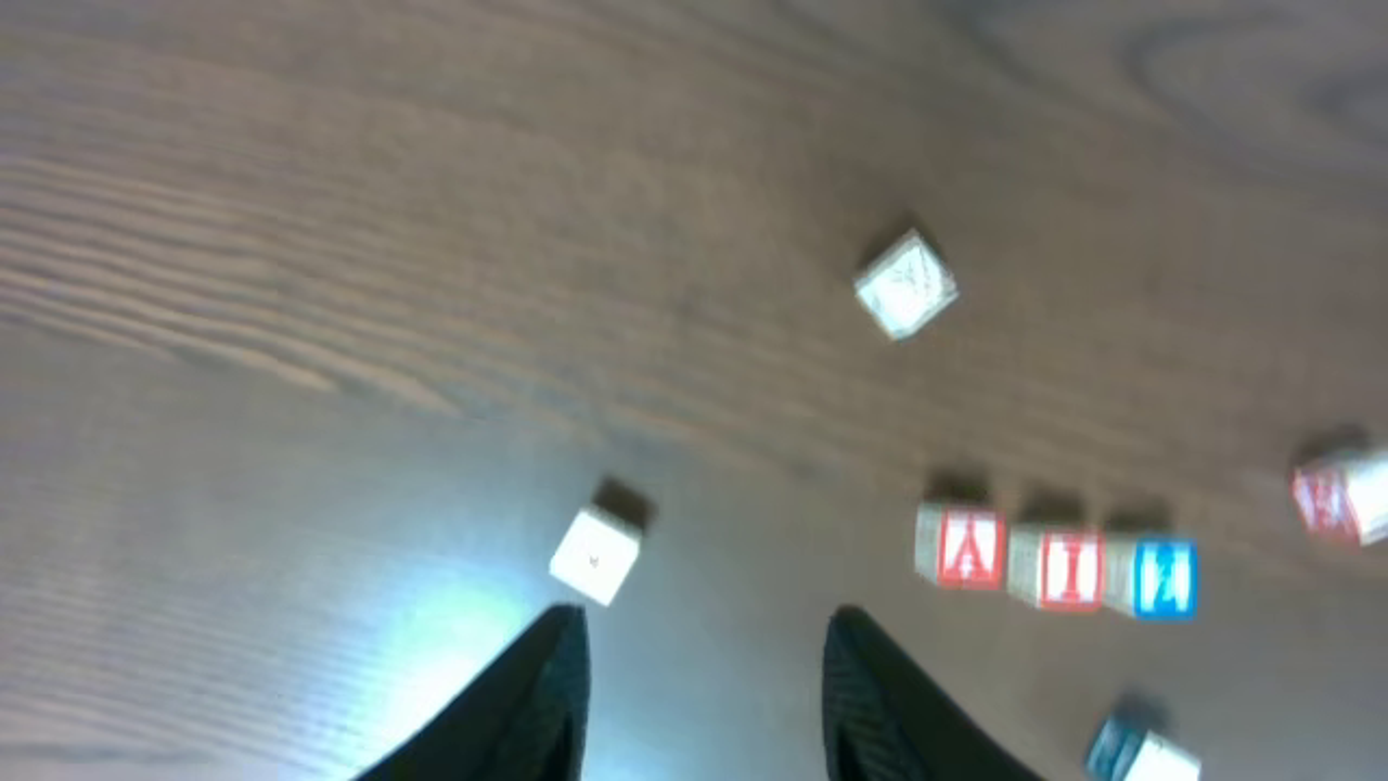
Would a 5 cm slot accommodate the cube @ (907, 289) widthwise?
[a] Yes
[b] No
[a]
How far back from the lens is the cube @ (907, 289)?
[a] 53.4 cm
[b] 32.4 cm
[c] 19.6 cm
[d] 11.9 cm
[b]
